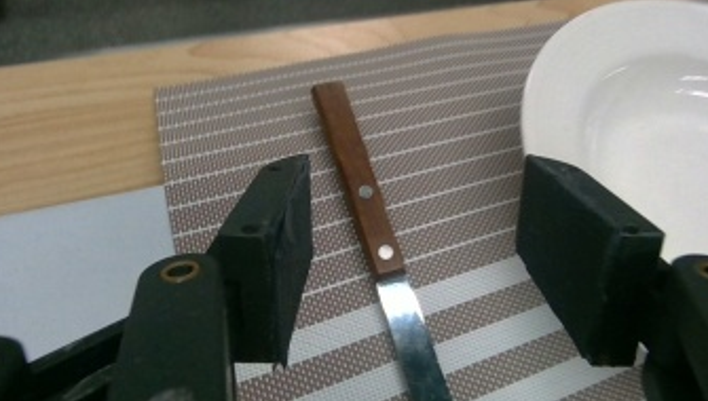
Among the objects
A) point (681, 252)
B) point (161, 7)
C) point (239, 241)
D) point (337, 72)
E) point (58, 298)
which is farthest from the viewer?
point (161, 7)

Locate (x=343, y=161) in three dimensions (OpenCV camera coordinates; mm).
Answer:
(-4, -17, 201)

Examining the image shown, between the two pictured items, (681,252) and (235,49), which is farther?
(235,49)

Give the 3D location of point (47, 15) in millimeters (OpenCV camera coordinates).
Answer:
(-815, -493, 1224)

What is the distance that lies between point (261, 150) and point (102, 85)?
0.103 meters

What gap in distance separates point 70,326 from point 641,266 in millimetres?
179

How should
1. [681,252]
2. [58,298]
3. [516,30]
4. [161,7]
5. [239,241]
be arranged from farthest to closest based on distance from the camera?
[161,7], [516,30], [681,252], [58,298], [239,241]

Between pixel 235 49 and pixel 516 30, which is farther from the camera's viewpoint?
pixel 516 30

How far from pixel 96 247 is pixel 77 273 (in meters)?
0.011

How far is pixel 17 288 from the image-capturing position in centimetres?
17.2

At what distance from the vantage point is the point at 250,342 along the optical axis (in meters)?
0.078

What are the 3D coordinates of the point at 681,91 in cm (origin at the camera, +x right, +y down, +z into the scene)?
(17.4, -5.8, 23.4)

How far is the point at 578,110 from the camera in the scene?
8.06 inches

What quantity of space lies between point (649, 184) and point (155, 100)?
0.250m

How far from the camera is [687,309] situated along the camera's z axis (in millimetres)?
62

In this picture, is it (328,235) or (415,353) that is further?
(328,235)

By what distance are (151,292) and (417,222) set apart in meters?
0.147

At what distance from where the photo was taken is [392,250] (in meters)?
0.184

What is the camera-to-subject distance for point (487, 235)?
20.1 cm

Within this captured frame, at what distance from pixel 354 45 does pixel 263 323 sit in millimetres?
227

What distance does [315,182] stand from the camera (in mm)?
206

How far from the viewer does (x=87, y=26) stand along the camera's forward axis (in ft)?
4.006

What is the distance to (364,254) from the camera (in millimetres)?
190
